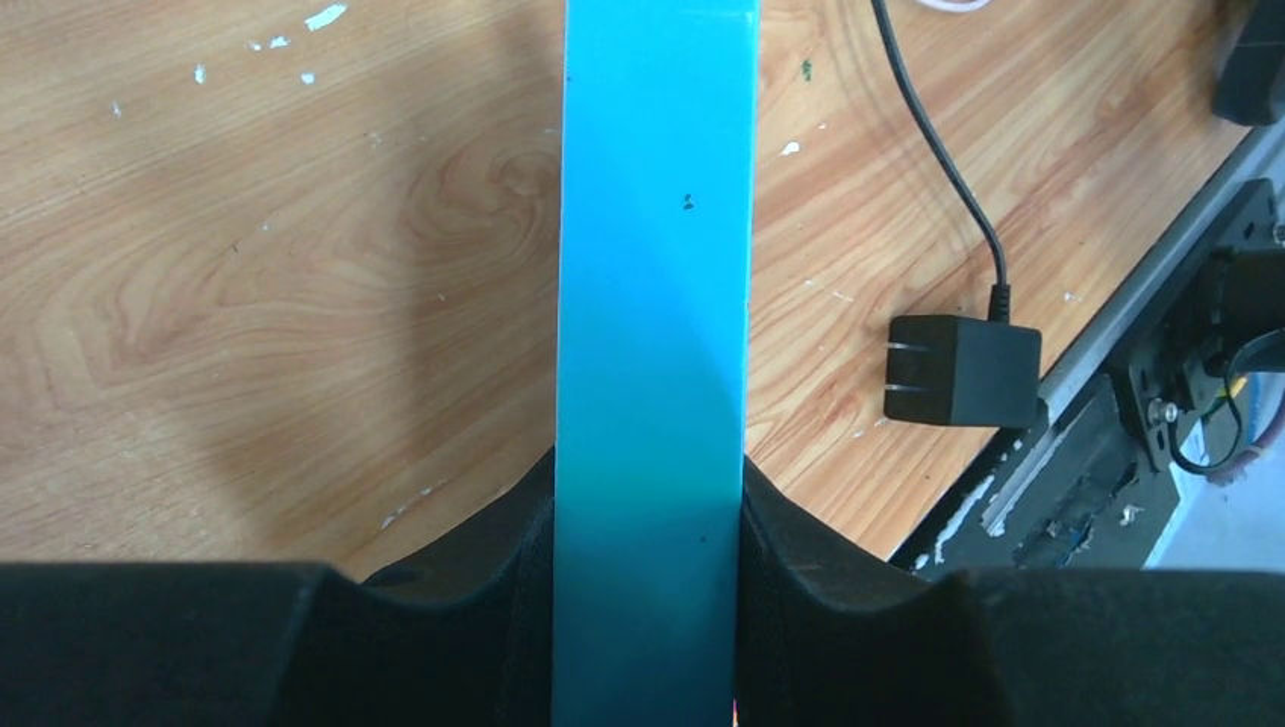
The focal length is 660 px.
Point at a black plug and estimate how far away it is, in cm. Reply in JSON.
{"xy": [961, 359], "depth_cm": 20.0}
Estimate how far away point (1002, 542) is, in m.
0.26
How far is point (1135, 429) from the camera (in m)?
0.31
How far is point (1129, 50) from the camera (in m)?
0.30
